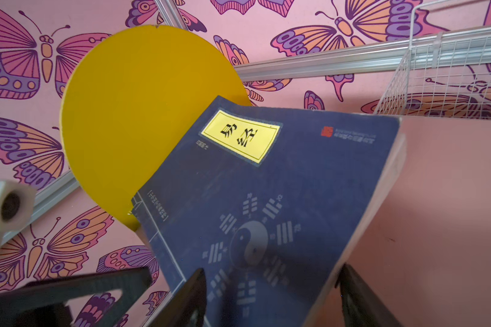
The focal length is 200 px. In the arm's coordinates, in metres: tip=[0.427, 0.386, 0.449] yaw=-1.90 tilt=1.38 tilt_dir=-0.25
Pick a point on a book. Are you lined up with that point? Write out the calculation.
Book: pixel (258, 203)
Going straight down, the gripper lands at: (269, 278)
Gap right in the image ≈ -0.003 m
Gap up in the image ≈ 0.034 m
Image right, in the arm's axes = (cos(yaw), sin(yaw)) = (cos(-1.90), sin(-1.90)) = (-0.323, -0.946)
Image up, in the arm's axes = (-sin(yaw), cos(yaw)) = (0.946, -0.323)
Move = gap right · image right + gap up · image up = -0.003 · (-0.323, -0.946) + 0.034 · (0.946, -0.323) = (0.033, -0.008) m
Goal = tip + move = (0.427, 0.386) + (0.033, -0.008) = (0.460, 0.378) m
Length of the move = √(0.033² + (-0.008)²) = 0.034 m
Lined up (within 0.02 m)? 0.034 ≥ 0.02, so no
